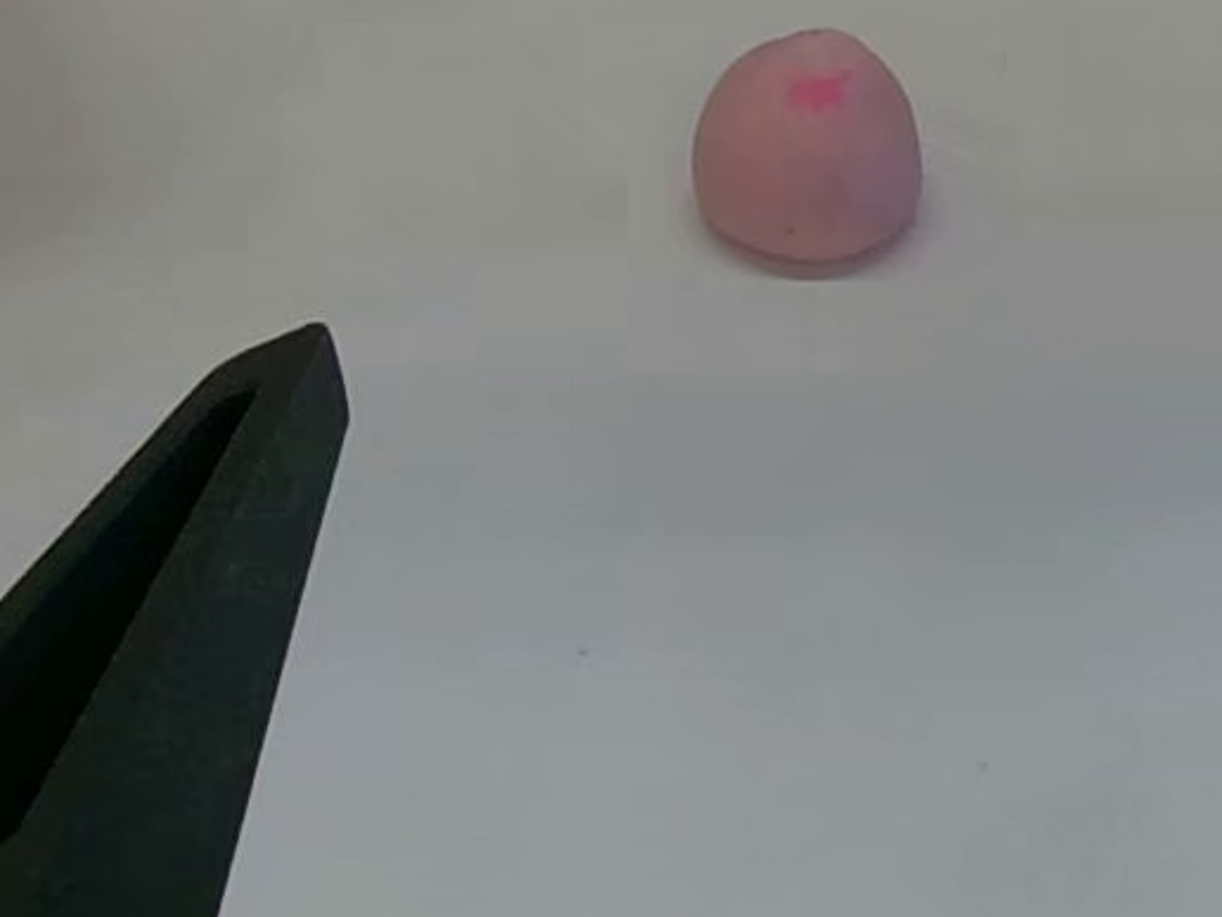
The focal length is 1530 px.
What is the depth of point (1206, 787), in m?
0.284
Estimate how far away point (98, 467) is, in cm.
34.0
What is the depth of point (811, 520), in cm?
33.1
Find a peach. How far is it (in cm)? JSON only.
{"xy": [808, 148], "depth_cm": 37.2}
